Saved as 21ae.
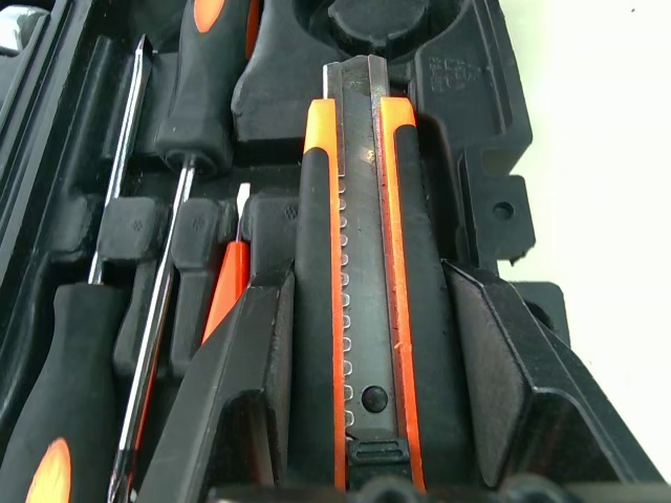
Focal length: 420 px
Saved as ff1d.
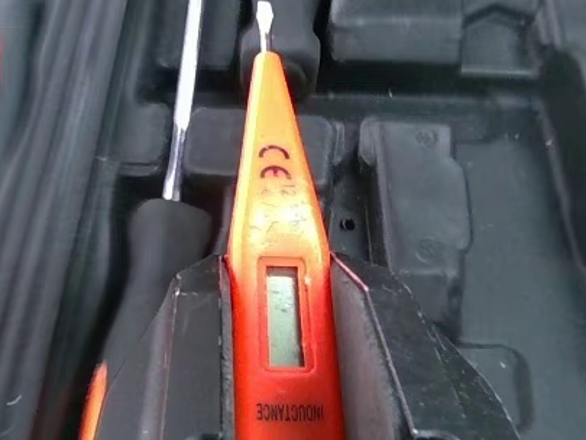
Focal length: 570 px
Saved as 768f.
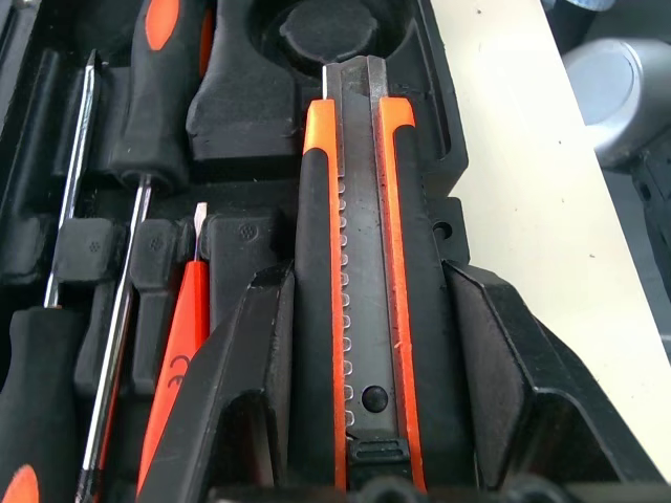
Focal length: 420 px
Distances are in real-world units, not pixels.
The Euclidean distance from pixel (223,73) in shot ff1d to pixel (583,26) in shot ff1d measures 0.092 meters.
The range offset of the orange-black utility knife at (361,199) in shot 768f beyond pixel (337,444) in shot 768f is 0.026 meters.
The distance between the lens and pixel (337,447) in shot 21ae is 0.070 meters.
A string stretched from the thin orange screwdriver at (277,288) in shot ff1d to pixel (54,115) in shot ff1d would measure 0.080 meters.
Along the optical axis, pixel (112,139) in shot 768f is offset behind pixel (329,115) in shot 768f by 0.026 meters.
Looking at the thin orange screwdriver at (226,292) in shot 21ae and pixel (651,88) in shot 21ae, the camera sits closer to the thin orange screwdriver at (226,292) in shot 21ae.
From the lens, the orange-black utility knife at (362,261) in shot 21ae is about 0.090 meters away.
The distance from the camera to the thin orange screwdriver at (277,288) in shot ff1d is 0.086 meters.
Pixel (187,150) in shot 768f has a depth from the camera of 0.125 meters.
